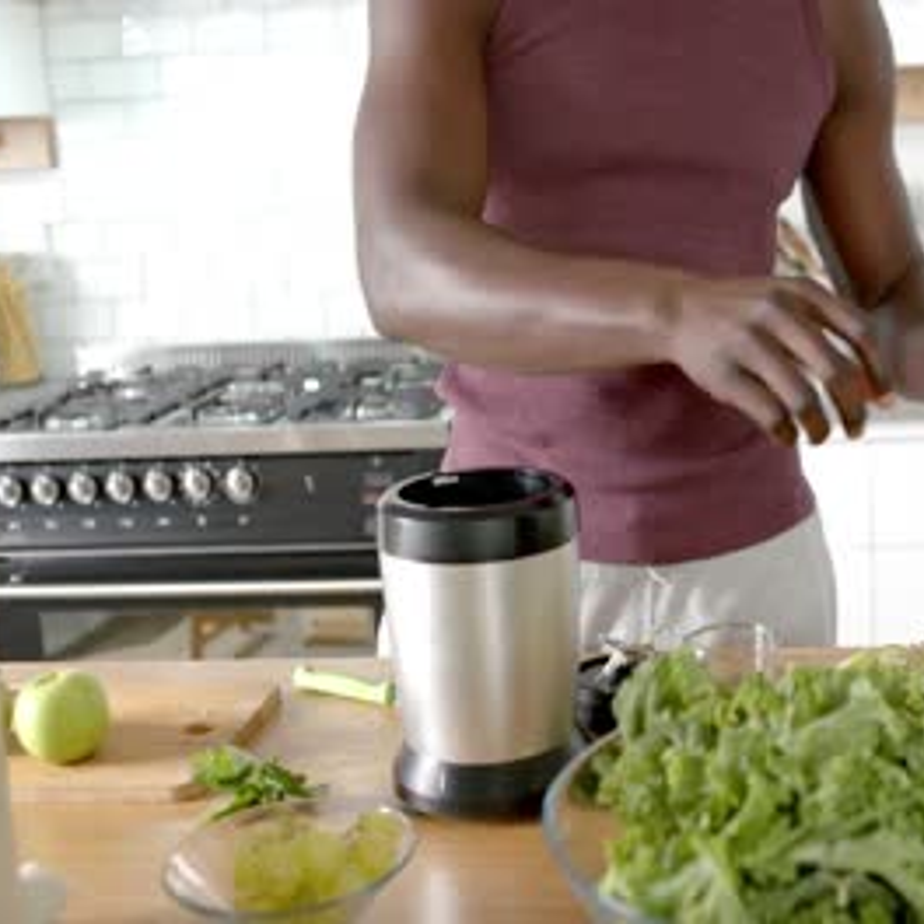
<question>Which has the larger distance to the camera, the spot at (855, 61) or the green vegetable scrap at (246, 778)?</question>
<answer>the spot at (855, 61)</answer>
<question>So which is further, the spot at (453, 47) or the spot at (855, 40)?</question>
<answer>the spot at (855, 40)</answer>
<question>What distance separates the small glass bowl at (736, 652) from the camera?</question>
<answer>1.67m</answer>
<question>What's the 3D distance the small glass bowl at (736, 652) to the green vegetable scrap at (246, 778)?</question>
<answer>0.37m</answer>
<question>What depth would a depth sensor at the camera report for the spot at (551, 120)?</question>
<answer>1.89m</answer>
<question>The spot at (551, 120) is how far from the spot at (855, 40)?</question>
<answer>0.35m</answer>
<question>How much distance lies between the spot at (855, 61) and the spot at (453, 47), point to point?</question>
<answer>0.45m</answer>
